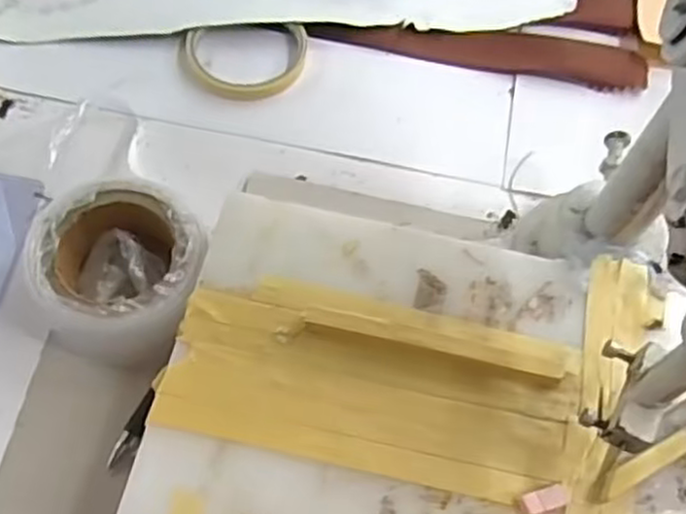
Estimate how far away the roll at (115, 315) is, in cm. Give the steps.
Endpoints: (113, 178), (113, 365)
Real size: about 11.1 cm
Size in pixels = 365 - 178 = 187 px
Focal length: about 720 px
Distance = focal length * real size / size in pixels = 720 * 11.1 / 187 = 42.7 cm
